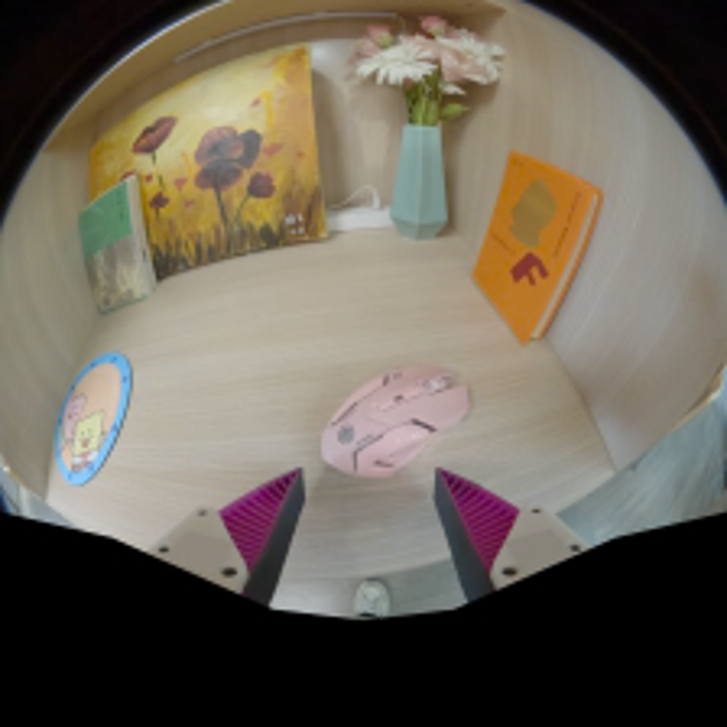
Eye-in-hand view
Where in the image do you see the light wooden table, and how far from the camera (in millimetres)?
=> x=261, y=358, 280 mm
